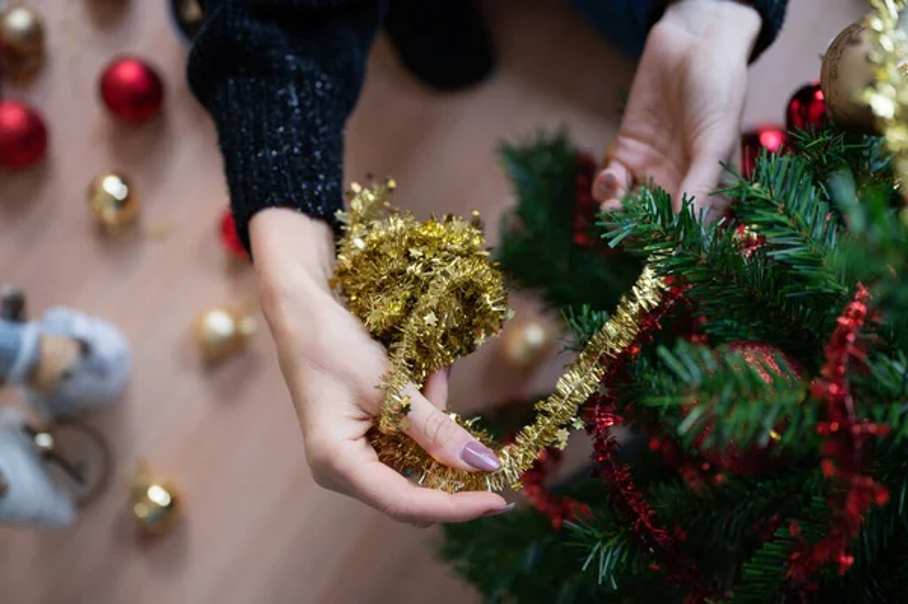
Given the gold tinsel garland @ (450, 323) and the point at (798, 217), the farther one from the lens is the gold tinsel garland @ (450, 323).
Measured from the camera, the gold christmas bauble @ (849, 79) is 59.1 cm away.
The red christmas bauble @ (730, 447) lies at roughly 62.3 cm from the camera.
The estimated depth of the point at (777, 324) from the camera is 60.1 cm.
Measured in 3D, the distance from the red christmas bauble @ (730, 447) to the gold tinsel garland @ (450, 323) is 17.6 cm.
Taking depth into account, the gold christmas bauble @ (849, 79) and the point at (805, 311) are 12.6 cm apart.
The point at (283, 47) is at a depth of 78.7 cm.
